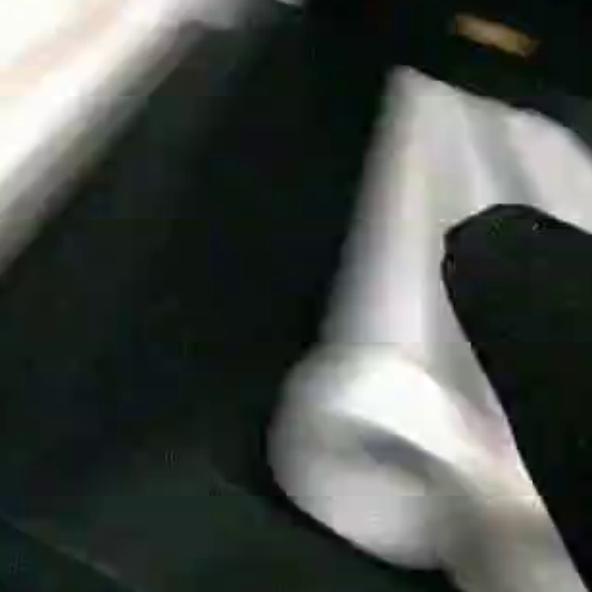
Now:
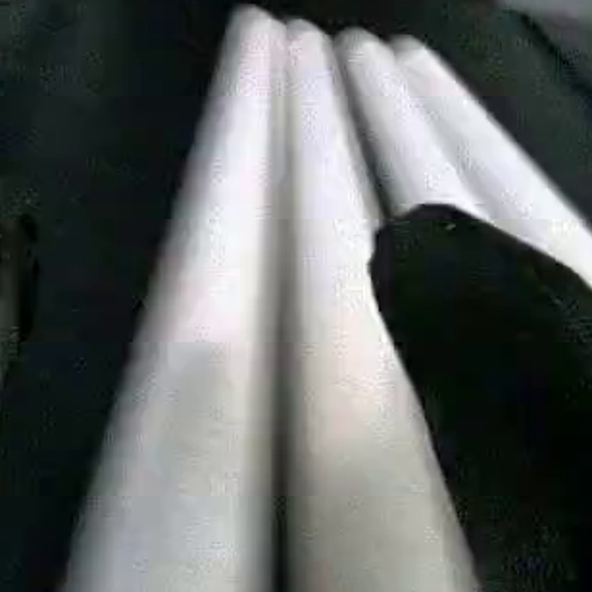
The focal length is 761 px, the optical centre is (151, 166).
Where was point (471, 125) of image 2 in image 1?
[585, 174]
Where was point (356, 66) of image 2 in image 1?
[497, 124]
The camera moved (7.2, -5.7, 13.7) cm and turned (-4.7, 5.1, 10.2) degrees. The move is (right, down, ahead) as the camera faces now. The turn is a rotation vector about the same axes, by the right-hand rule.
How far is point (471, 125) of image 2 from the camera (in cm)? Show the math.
Same point in image 1: (585, 174)
Lens distortion: small
With the camera's turn undone = (585, 174) rotated by (4.7, -5.1, -10.2) degrees = (491, 45)
Parallax in y = 45 − 125 = -80 px
Pixels from centre = 45 − 166 = -121 px
Depth = (focal length × move down − pixels from centre × move ahead) / parallax = (761 × (-5.7) − (-121) × 13.7) / (-80) = (-4337.7 − (-1657.7)) / (-80) = -2680 / (-80) = 33.5 cm
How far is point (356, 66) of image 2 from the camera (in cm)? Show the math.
Same point in image 1: (497, 124)
Lens distortion: small
With the camera's turn undone = (497, 124) rotated by (4.7, -5.1, -10.2) degrees = (404, 10)
Parallax in y = 10 − 66 = -56 px
Pixels from centre = 10 − 166 = -156 px
Depth = (focal length × move down − pixels from centre × move ahead) / parallax = (761 × (-5.7) − (-156) × 13.7) / (-56) = (-4337.7 − (-2137.2)) / (-56) = -2200.5 / (-56) = 39.3 cm
